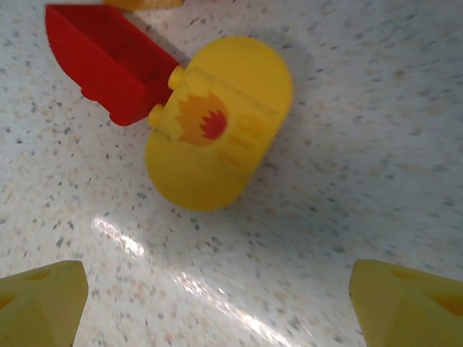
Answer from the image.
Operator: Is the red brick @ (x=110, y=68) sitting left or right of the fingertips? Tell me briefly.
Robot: Left, I think.
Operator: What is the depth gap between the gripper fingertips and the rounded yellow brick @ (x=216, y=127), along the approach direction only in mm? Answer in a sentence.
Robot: It's 31 mm.
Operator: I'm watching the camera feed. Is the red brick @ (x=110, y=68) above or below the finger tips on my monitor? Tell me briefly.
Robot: In the image, the red brick @ (x=110, y=68) is above the finger tips.
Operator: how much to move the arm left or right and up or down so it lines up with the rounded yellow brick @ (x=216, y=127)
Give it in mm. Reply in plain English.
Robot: Needs 0 mm left and 36 mm up to point at the rounded yellow brick @ (x=216, y=127).
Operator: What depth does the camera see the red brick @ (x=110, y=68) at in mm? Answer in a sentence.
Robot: It's roughly 107 mm from the lens.
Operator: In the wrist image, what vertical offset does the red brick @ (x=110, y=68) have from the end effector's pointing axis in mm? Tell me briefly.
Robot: A correction of 54 mm up.
